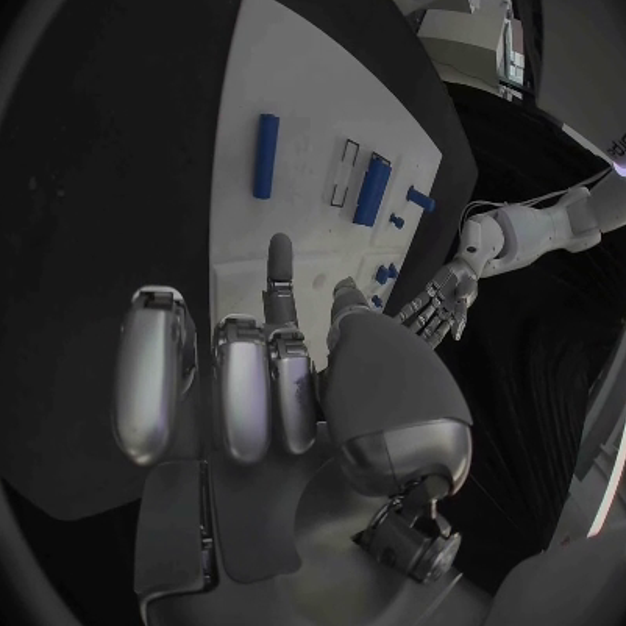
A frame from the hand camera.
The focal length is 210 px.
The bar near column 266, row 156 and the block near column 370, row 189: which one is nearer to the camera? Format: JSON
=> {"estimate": "bar"}
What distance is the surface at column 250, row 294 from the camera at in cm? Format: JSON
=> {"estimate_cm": 18.5}
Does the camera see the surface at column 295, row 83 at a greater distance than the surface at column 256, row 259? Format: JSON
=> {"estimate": false}
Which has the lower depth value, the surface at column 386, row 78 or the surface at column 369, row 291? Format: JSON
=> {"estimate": "surface at column 386, row 78"}
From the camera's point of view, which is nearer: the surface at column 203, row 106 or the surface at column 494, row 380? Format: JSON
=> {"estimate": "surface at column 203, row 106"}
